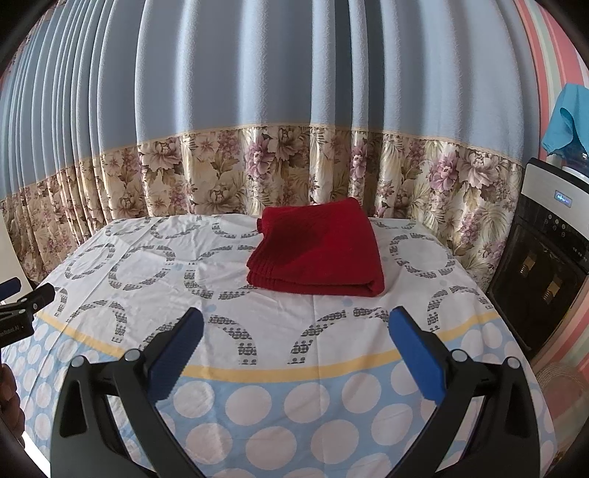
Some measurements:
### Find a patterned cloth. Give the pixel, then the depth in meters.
(280, 371), 0.228 metres

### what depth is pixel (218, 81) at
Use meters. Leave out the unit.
0.556

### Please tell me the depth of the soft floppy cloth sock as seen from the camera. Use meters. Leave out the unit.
Not visible.

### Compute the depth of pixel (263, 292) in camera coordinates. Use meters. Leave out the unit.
0.351

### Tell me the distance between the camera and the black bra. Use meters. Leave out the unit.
Not in frame.

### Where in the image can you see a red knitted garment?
(317, 250)

